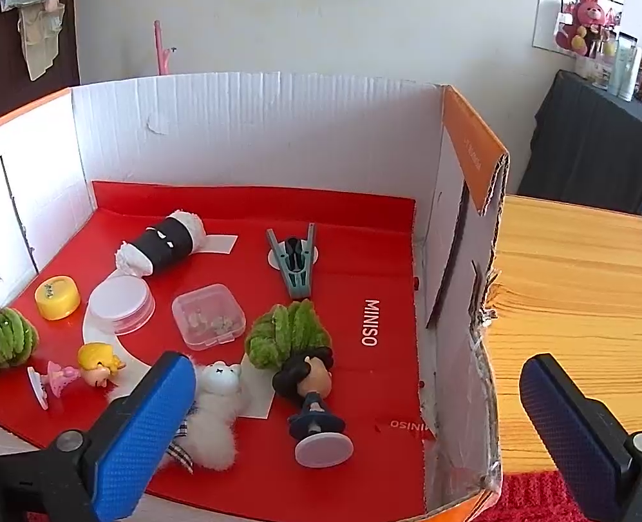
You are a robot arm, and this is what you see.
Can you tell if the dark-haired figurine at (309, 392) is closer to the camera than the open-fronted cardboard box at (255, 122)? (yes/no)
Answer:
Yes.
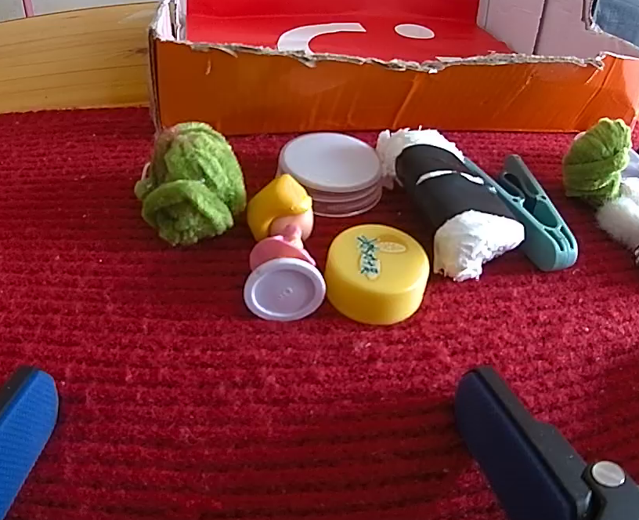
Can you tell if the orange box at (380, 99) is closer to the camera than the green yarn ball at (189, 193)? (yes/no)
Answer:
No.
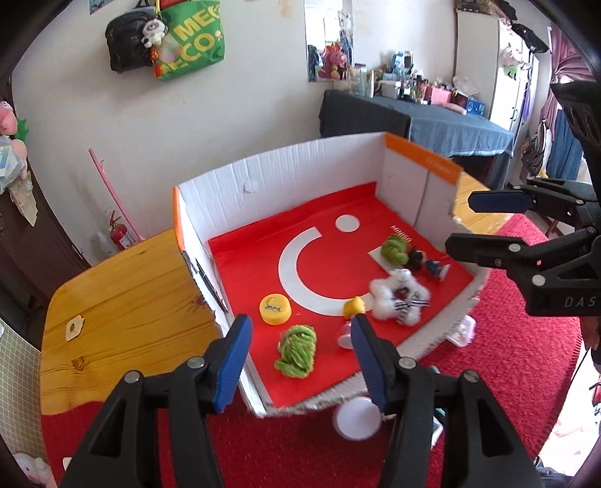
Can you tell if the surface at (187, 161) is closer to the camera than the yellow lid at (276, 308)? (yes/no)
Answer:
No.
